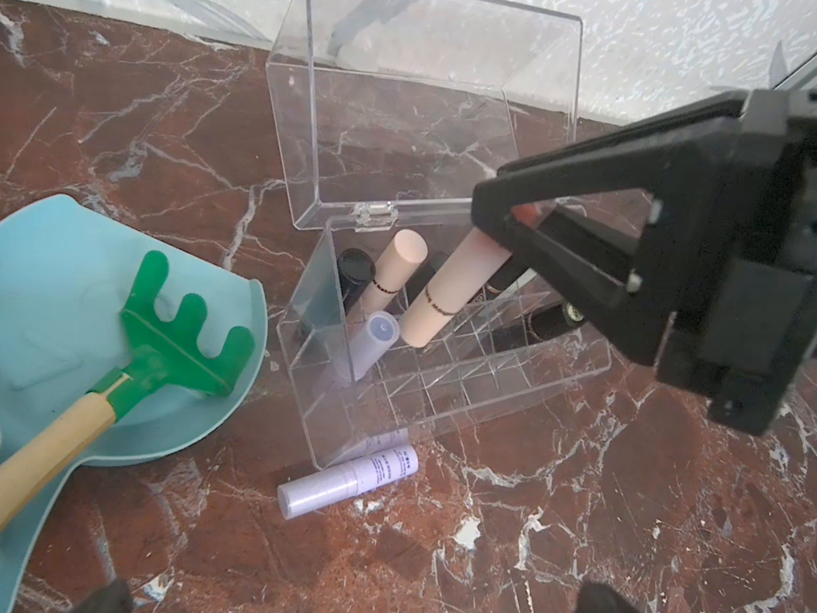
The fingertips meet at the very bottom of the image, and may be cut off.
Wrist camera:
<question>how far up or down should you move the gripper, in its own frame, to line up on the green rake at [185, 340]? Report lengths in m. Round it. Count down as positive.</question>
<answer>+0.03</answer>
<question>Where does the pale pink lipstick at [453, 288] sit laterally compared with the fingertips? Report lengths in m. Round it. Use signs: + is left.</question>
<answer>-0.05</answer>
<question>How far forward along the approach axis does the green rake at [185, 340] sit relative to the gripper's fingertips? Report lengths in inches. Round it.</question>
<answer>7</answer>
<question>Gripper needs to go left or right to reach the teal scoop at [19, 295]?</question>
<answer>left</answer>
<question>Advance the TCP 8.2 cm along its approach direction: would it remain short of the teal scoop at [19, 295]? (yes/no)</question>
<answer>Yes.</answer>
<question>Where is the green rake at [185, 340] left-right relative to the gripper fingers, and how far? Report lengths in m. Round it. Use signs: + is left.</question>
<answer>+0.09</answer>
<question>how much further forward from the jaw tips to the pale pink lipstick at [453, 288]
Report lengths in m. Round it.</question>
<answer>0.14</answer>
